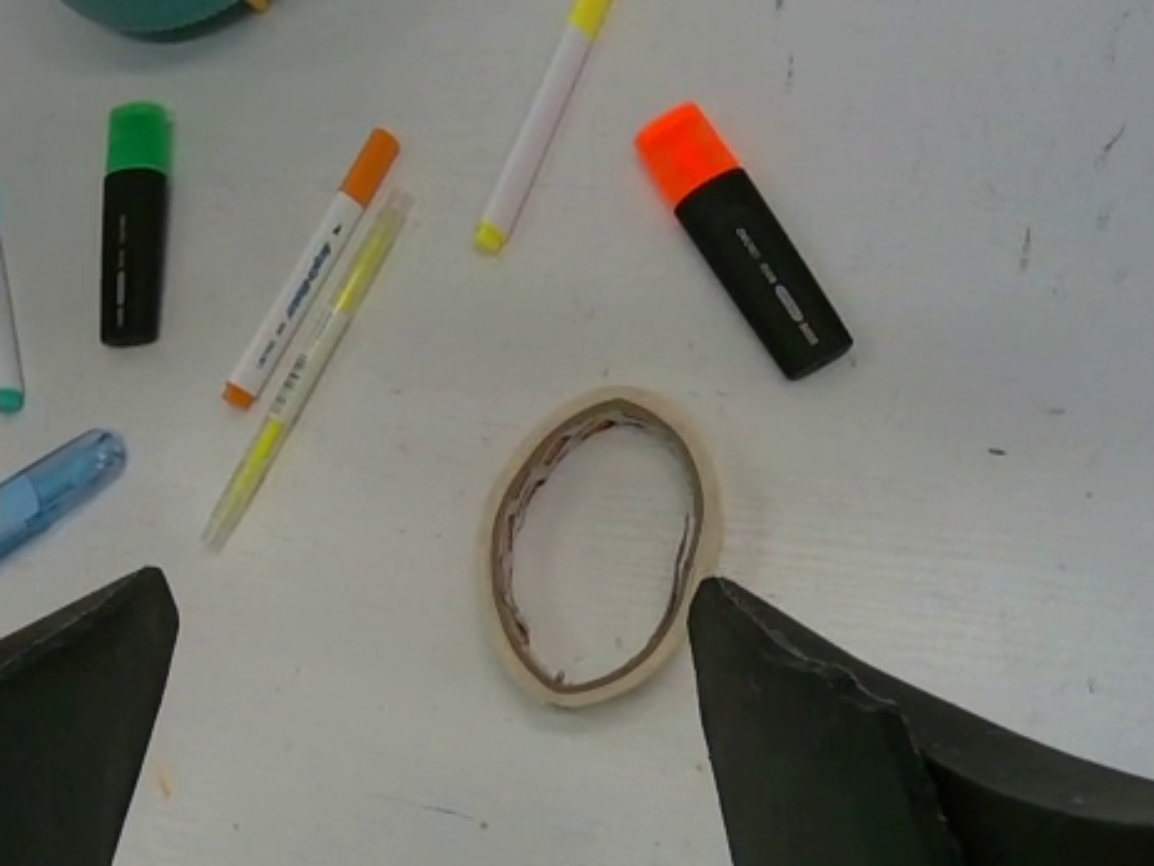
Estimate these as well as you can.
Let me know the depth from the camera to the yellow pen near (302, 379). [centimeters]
36.8 centimeters
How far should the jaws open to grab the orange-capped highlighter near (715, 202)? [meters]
0.025 meters
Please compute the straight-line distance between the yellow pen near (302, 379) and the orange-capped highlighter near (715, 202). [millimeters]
161 millimeters
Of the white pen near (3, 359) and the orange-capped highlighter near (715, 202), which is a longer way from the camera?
The white pen
